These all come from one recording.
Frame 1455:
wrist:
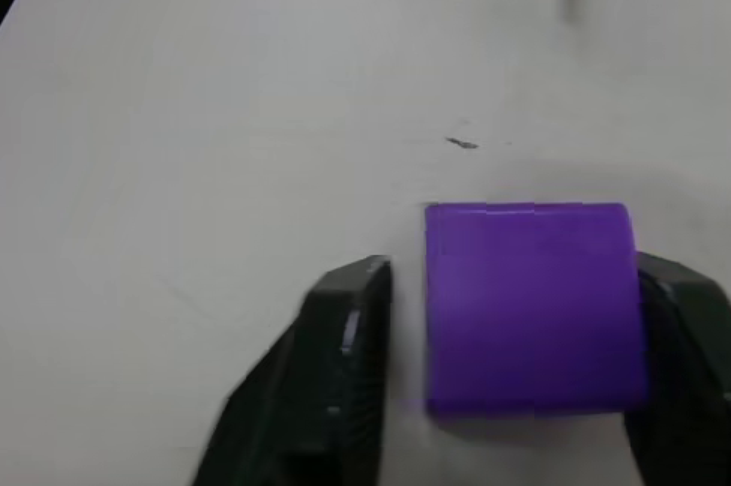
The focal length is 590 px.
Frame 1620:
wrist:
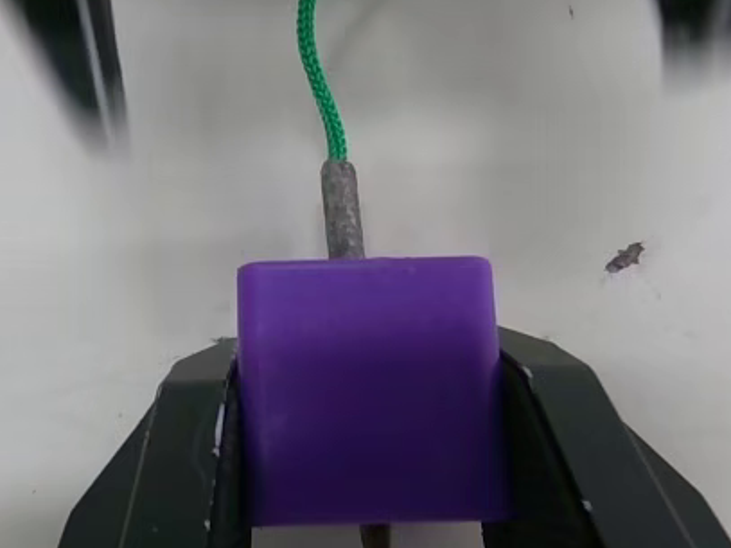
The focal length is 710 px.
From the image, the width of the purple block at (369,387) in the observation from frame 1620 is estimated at 28 mm.
